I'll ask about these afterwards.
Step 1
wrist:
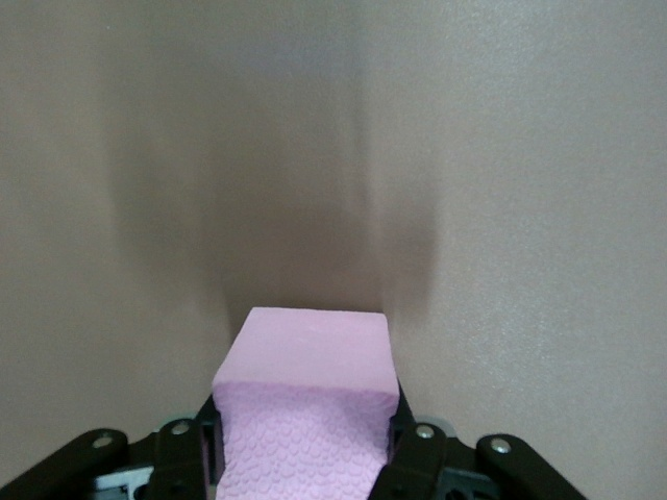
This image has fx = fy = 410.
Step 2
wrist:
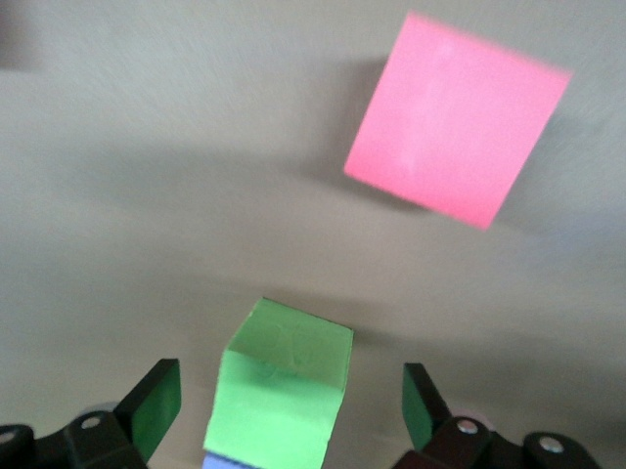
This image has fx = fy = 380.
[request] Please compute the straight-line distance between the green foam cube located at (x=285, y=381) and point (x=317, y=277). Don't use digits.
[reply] Seven centimetres.
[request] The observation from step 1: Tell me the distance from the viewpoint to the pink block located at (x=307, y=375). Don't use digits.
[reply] Thirteen centimetres.
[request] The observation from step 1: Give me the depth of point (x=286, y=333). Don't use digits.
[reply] Sixteen centimetres.
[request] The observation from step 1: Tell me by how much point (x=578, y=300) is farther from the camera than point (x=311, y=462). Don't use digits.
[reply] Three centimetres.
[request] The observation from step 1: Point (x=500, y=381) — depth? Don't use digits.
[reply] Eighteen centimetres.
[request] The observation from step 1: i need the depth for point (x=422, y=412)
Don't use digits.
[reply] Nineteen centimetres.
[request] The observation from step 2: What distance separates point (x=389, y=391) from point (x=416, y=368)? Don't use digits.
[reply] Ten centimetres.
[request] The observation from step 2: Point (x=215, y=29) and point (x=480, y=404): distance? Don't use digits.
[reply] Twenty-six centimetres.
